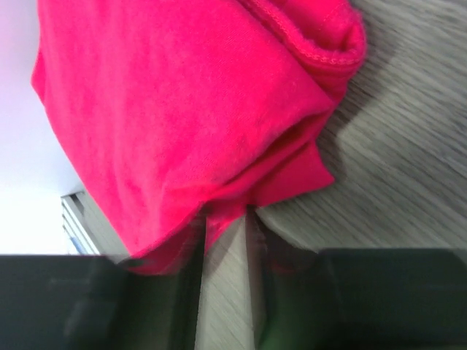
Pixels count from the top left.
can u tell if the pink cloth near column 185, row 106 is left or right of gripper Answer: left
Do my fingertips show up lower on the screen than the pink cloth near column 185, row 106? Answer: yes
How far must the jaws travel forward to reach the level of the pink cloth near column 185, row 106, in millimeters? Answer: 23
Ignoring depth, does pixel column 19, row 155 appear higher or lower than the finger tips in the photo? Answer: higher
